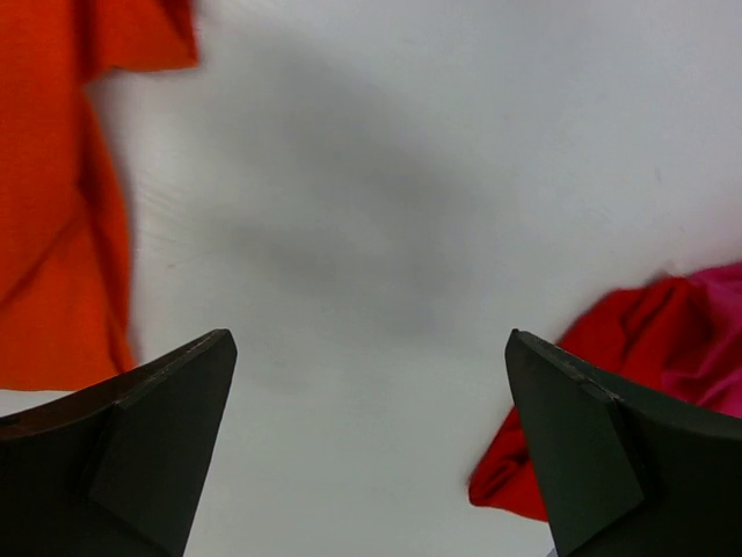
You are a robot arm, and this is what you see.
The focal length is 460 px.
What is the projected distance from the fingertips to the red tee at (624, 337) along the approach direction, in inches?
2.9 in
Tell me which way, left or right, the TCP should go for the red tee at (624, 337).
right
